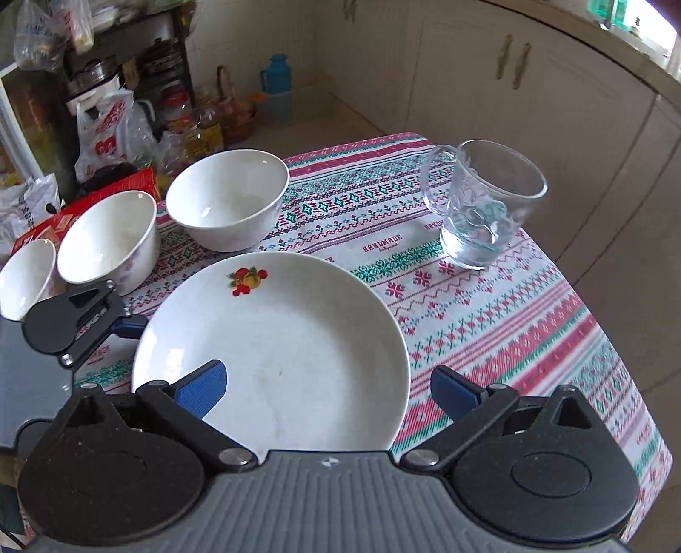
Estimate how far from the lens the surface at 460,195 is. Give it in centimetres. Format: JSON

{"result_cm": 22.8}

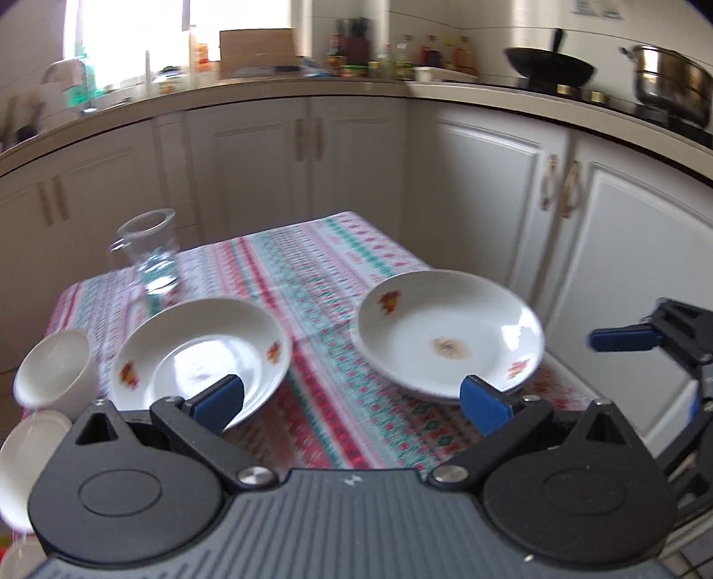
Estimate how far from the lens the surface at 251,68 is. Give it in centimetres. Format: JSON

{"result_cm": 107.2}

